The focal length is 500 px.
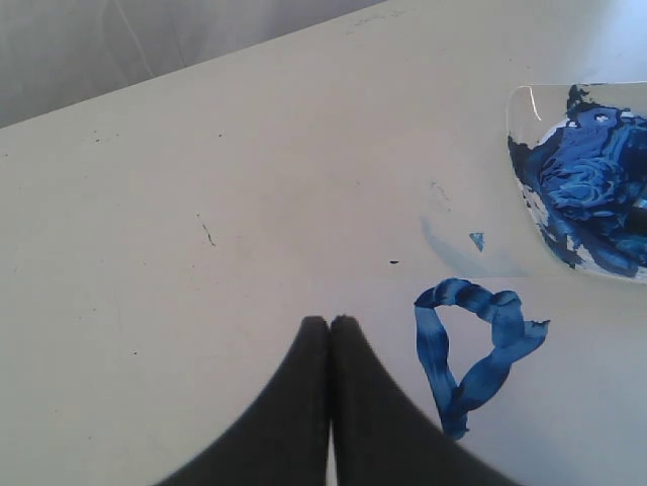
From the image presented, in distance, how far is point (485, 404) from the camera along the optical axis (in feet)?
1.147

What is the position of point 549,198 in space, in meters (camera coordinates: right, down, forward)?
(0.204, -0.020, 0.448)

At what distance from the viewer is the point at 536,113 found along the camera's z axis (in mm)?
527

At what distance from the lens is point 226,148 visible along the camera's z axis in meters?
0.543

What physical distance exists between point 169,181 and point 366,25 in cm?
36.3

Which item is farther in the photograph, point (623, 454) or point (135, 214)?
point (135, 214)

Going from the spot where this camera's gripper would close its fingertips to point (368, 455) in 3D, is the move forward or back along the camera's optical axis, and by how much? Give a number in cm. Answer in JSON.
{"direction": "back", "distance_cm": 5.5}

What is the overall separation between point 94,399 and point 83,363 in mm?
33

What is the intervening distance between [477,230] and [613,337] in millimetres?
132

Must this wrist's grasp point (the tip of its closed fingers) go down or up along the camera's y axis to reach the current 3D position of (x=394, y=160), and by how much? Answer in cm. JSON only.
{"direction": "up", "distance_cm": 9.4}

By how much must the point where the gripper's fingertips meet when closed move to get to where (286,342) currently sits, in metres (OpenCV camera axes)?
(-0.029, 0.063, 0.270)

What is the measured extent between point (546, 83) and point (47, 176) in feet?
1.856

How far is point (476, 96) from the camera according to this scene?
1.885 ft

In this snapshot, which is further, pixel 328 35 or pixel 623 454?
pixel 328 35

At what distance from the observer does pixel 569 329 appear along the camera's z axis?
381mm

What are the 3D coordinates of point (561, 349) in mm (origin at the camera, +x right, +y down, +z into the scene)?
(177, 95, 371)

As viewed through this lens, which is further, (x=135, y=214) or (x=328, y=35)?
(x=328, y=35)

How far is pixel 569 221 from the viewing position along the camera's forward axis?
0.430 m

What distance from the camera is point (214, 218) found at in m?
0.477

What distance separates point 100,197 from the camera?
1.657 feet

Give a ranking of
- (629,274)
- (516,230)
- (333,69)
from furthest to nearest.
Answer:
(333,69) → (516,230) → (629,274)

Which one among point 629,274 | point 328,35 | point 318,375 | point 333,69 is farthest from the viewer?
point 328,35

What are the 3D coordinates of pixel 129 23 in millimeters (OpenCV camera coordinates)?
(-227, -233, 596)

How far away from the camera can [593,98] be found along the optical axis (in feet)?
1.711

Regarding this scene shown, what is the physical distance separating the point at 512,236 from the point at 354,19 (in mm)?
416

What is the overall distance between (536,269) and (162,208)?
348mm

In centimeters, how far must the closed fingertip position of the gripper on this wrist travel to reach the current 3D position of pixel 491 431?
26.9
